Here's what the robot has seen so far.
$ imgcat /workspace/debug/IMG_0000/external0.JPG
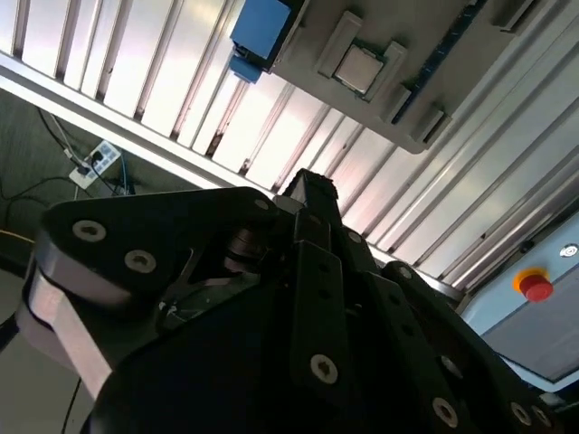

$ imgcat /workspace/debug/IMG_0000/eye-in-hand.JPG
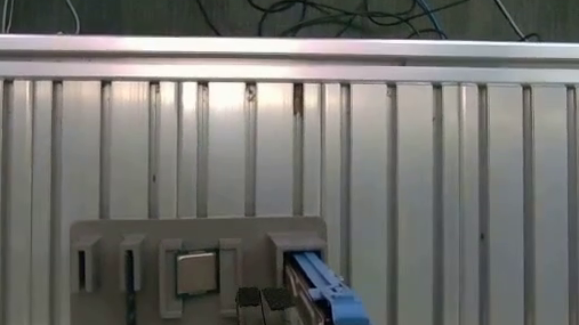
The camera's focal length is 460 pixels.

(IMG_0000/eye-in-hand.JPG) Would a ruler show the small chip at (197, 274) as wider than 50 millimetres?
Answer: No
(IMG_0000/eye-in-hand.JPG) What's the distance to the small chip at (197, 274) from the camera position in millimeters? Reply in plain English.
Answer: Estimated at 356 millimetres.
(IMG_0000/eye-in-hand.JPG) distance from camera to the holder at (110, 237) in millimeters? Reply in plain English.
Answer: About 362 millimetres from the camera.
